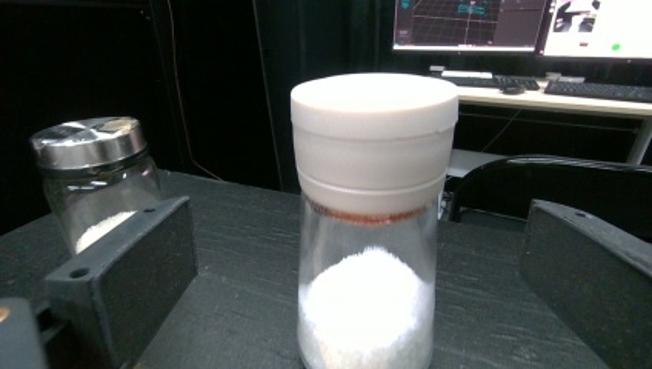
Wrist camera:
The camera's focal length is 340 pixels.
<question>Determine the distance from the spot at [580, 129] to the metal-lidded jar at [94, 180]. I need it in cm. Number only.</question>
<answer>206.5</answer>
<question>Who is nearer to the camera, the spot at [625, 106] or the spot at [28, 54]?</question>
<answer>spot at [28, 54]</answer>
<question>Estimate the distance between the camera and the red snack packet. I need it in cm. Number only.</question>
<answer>Not in frame</answer>
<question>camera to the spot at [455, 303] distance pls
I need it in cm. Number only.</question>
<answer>20.5</answer>
